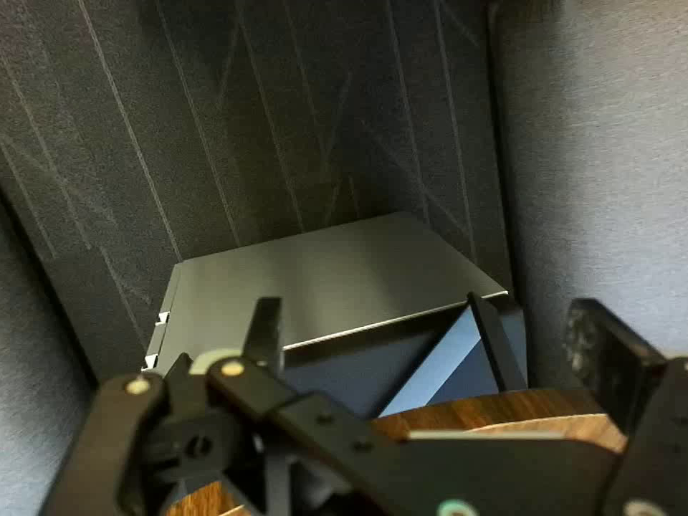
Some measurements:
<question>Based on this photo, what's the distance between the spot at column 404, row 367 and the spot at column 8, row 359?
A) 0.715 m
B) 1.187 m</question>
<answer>A</answer>
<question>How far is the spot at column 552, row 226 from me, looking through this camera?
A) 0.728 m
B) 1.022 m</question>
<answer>B</answer>
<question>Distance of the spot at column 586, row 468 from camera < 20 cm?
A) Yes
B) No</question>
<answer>A</answer>
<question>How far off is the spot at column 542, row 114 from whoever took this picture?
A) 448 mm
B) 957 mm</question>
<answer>B</answer>
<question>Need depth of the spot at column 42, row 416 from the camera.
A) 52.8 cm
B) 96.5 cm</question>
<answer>B</answer>
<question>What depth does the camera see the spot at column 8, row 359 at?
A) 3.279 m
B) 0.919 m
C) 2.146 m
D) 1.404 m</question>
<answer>B</answer>
